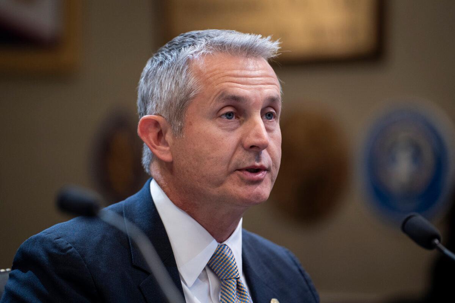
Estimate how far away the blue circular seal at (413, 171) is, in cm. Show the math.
Endpoints: (396, 107), (396, 223)
Physical span ≈ 20.8 cm
Span in the image = 223 − 107 = 116 px
Focal length ≈ 2340 px
Depth = focal length × physical span ÷ span in the image = 2340 × 20.8 ÷ 116 = 419.6 cm
